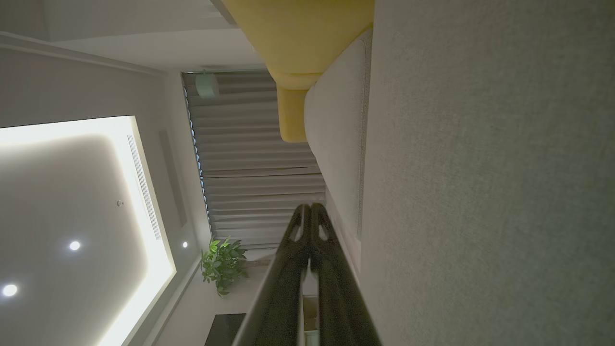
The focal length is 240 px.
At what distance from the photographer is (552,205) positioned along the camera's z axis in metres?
0.106

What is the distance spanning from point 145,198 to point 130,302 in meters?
1.223

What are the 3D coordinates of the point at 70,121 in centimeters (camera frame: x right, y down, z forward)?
(-205.0, -61.2, 195.2)

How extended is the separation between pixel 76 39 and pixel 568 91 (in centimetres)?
239.7

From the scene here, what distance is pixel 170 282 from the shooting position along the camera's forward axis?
3260mm

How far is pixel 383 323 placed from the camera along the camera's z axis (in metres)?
0.313

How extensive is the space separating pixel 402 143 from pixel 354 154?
0.362 metres

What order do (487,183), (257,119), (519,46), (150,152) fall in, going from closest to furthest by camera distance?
(519,46) → (487,183) → (150,152) → (257,119)

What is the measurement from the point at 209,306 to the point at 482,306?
360.2 centimetres

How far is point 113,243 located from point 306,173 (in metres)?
2.613

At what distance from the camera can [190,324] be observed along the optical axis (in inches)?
112.70

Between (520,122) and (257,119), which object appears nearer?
(520,122)

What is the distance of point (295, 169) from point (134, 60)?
93.32 inches

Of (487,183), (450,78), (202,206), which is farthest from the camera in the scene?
(202,206)

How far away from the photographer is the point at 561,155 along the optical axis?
10.1 centimetres

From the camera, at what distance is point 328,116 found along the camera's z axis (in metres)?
0.840

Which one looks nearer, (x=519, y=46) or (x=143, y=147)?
(x=519, y=46)

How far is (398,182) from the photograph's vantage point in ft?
0.839

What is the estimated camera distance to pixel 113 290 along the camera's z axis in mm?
2393

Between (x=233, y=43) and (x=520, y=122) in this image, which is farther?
(x=233, y=43)

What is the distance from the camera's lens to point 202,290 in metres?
3.413

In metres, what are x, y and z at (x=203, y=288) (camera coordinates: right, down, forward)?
(-1.519, 1.409, 3.431)

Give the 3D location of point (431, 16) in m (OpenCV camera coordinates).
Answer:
(0.100, -0.144, 0.188)
